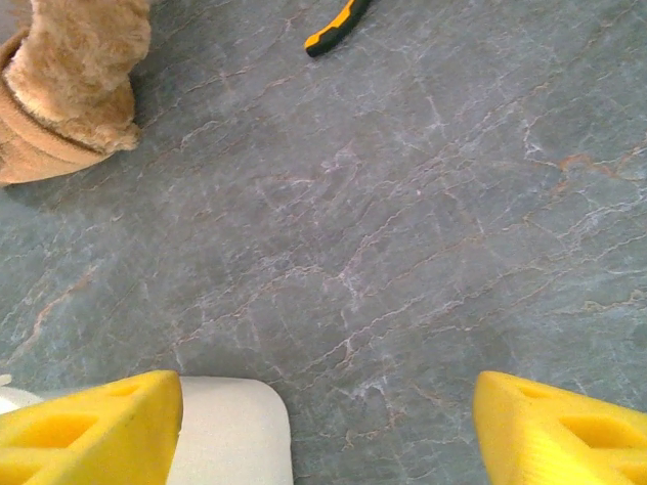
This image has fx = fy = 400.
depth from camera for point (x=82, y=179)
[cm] Roughly 37.3 cm.
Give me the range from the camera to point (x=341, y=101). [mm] Roughly 292 mm.
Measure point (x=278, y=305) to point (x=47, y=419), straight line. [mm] Roughly 215 mm.
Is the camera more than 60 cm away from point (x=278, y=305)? No.
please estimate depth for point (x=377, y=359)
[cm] Roughly 25.5 cm.
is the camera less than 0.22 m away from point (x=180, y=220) No.
